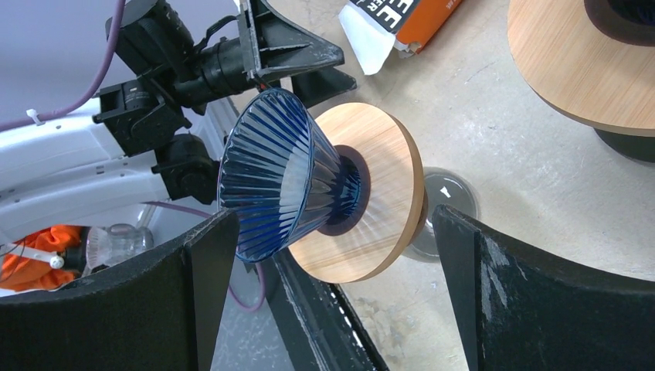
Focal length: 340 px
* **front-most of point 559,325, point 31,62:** point 559,325
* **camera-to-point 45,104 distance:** 0.589m
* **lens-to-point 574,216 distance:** 0.245m
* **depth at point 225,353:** 0.529m
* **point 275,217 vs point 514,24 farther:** point 275,217
